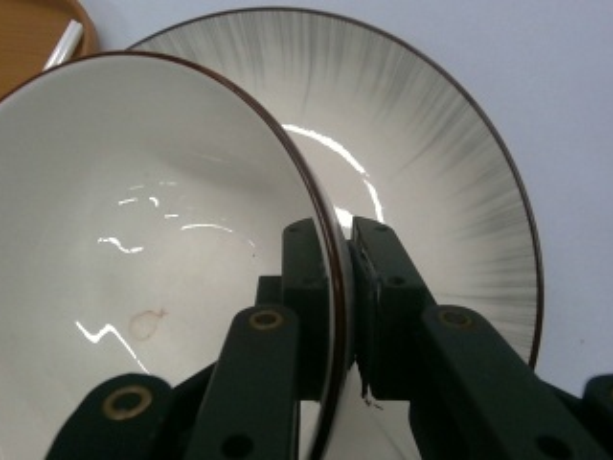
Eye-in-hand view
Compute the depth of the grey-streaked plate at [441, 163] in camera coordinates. 13.6 cm
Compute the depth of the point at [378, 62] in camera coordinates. 14.0 cm
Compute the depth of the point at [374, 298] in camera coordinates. 7.6 cm
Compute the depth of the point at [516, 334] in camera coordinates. 11.4 cm
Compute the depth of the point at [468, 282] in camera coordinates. 13.0 cm
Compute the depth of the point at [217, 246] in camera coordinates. 15.6 cm
